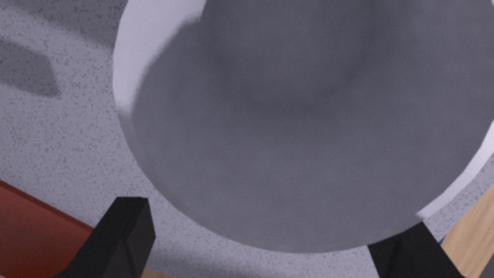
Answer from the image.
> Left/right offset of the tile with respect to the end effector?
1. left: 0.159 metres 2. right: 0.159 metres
1
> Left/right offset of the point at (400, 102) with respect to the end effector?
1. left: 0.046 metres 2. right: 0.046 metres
2
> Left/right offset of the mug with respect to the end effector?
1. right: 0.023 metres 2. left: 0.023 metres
1
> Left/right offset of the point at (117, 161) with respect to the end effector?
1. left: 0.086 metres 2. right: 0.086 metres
1
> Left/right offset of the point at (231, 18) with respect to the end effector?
Left: 0.013 metres.
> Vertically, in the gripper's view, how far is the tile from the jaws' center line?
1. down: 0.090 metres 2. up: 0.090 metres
1
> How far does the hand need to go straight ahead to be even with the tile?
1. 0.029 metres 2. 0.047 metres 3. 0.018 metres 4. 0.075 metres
4
